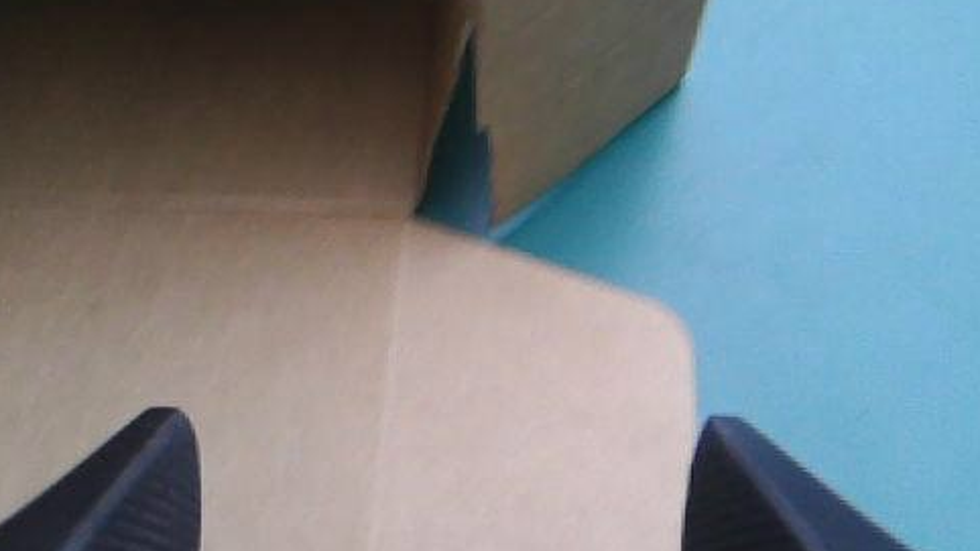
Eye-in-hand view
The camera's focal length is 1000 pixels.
- How far left/right must the TCP travel to sit in line with the box seen at (123, 74)? [centimetres]
- 12.3 cm to the left
- Forward distance along the approach axis, fingertips to the box seen at (123, 74)? [centimetres]
- around 28.8 cm
